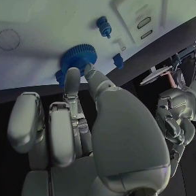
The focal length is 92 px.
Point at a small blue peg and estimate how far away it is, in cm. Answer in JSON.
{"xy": [103, 23], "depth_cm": 8.9}
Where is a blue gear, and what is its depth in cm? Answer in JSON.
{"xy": [78, 60], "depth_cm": 12.5}
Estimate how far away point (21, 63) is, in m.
0.088
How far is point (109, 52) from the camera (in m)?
0.167
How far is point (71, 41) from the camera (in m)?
0.104
